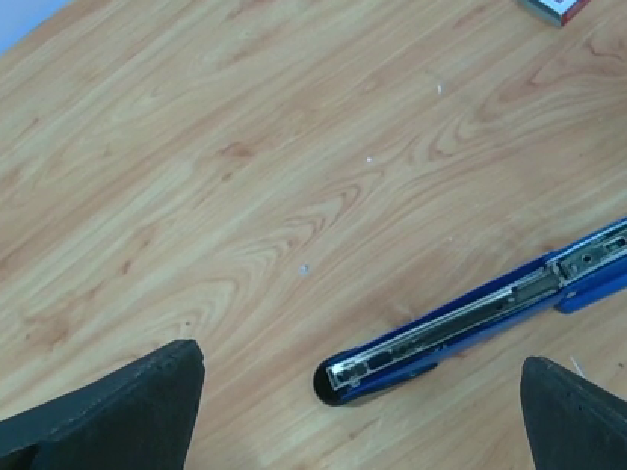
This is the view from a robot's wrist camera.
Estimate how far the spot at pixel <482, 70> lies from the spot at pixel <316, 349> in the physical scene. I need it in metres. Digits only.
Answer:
0.207
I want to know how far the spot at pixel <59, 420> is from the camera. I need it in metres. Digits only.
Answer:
0.087
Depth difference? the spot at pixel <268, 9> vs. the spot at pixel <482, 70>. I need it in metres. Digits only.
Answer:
0.082
